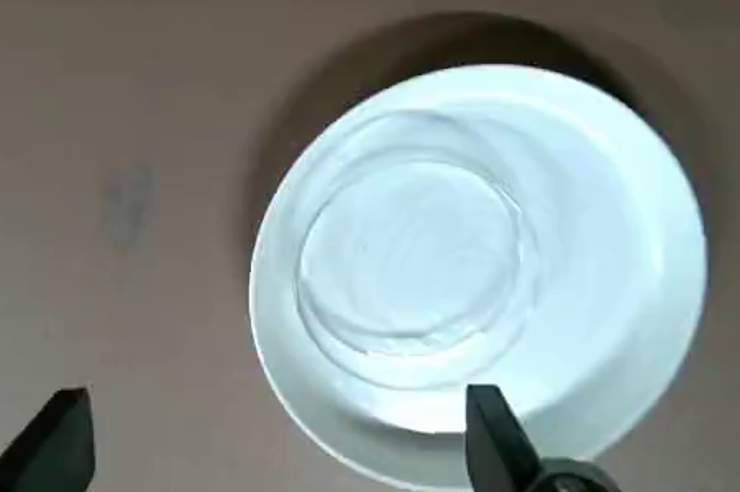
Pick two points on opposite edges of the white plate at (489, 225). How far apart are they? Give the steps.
Physical span ≈ 18.5 cm
Edges: (255, 338), (698, 212)
Span in the image = √((698 - 255)² + (338 - 212)²) = 461 px
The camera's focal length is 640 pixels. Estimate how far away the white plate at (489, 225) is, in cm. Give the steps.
Depth = focal length × physical span / span in the image = 640 × 18.5 / 461 = 25.7 cm
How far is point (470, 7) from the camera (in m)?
0.251
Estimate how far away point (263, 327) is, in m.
0.262
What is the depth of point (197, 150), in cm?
26.1
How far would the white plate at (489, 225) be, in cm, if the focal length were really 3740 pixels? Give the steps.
Depth = focal length × physical span / span in the image = 3740 × 18.5 / 461 = 150.1 cm
